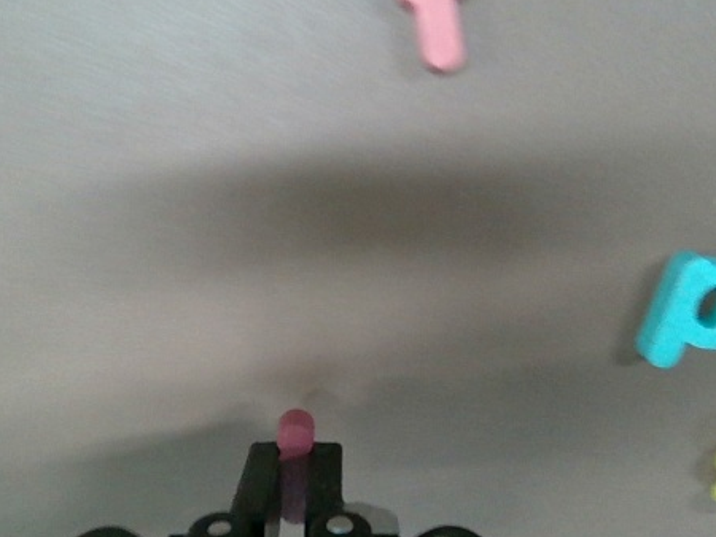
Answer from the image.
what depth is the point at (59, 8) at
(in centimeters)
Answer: 14.2 cm
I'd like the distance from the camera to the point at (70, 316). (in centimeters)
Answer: 16.3 cm
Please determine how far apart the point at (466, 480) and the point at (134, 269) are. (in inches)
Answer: 4.4 in
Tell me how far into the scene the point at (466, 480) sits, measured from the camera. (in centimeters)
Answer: 18.3 cm
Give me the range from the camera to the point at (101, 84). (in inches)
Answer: 5.8 in
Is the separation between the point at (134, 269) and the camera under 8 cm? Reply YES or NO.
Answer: NO
